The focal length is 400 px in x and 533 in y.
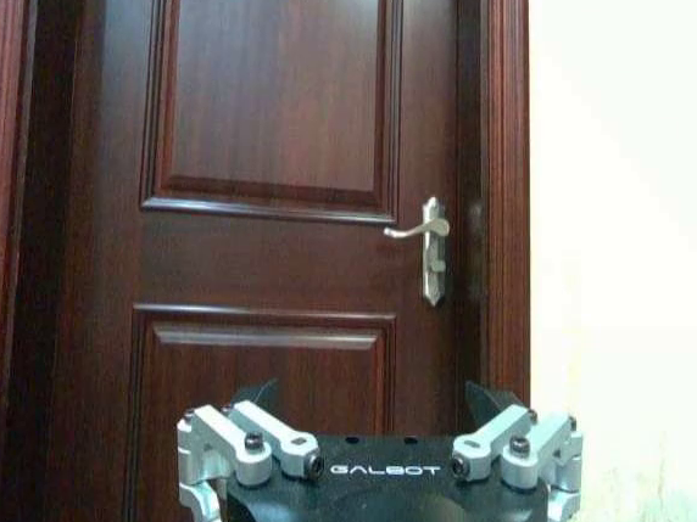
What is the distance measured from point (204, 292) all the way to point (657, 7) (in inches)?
36.46

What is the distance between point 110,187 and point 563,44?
831 millimetres

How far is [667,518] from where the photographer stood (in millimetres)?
674

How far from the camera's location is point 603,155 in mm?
706

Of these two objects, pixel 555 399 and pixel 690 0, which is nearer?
pixel 555 399

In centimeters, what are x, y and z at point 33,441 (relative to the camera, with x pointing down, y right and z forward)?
(21.4, -49.8, 63.1)

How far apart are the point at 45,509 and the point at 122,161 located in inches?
17.86

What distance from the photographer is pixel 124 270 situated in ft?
2.29

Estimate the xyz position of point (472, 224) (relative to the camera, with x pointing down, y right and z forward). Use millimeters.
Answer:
(-50, 223, 717)

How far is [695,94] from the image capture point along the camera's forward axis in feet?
2.40

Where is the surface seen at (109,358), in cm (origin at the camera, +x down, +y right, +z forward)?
(12.6, -41.1, 68.5)

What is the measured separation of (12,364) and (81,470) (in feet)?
0.58

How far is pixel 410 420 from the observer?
29.13 inches

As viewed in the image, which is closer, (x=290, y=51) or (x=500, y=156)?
(x=500, y=156)

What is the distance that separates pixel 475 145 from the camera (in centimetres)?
71.9

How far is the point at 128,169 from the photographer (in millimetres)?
709

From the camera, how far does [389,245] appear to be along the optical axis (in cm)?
75.7

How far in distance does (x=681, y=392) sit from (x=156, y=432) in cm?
92.0

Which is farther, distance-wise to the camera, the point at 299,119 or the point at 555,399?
the point at 299,119

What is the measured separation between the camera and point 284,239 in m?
0.73

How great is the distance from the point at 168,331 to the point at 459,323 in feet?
1.72
